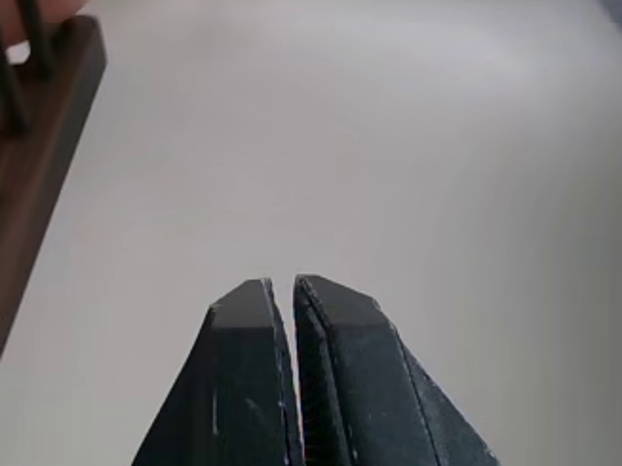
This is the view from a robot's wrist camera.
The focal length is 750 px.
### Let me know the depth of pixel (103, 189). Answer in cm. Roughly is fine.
25 cm

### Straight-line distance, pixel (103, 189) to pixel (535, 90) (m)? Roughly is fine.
0.17 m

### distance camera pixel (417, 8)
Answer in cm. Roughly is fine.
35 cm

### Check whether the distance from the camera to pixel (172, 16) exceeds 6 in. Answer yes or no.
Yes

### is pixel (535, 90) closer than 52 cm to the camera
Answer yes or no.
Yes

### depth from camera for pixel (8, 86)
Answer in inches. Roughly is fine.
9 in

